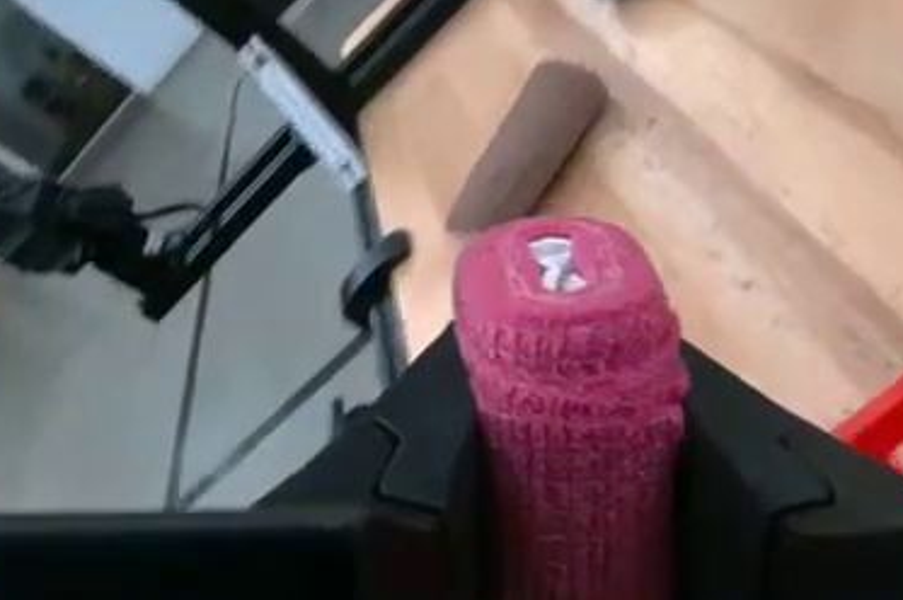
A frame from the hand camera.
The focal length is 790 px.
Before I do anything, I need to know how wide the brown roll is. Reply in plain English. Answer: About 1.5 inches across.
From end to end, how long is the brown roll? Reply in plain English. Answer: Estimated 4.0 inches.
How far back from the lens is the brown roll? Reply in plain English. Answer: The camera is 15.8 inches from the brown roll.
